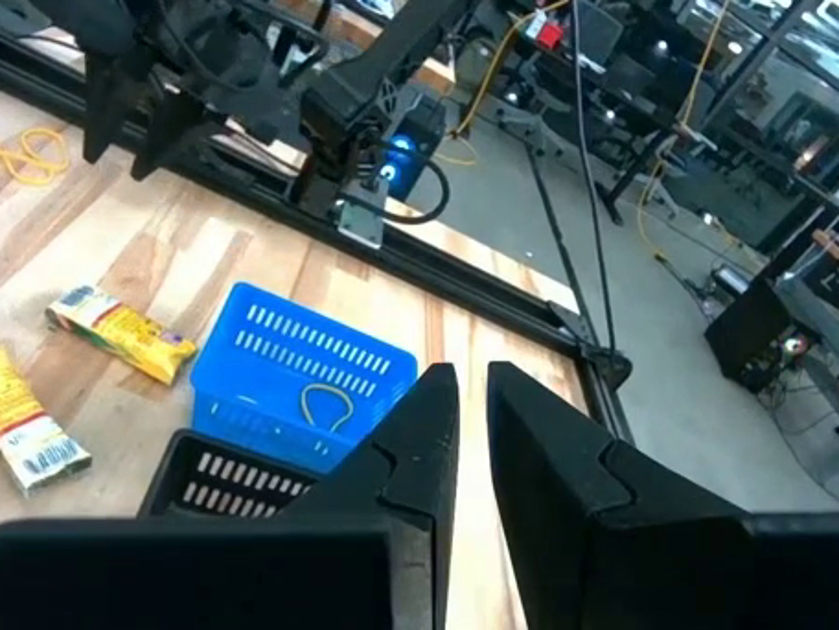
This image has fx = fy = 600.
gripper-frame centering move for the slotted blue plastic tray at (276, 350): 12.9 cm left / 15.1 cm down
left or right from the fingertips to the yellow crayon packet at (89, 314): Left
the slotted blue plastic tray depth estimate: 46.8 cm
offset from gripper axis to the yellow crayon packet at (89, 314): 23.9 cm left / 9.8 cm down
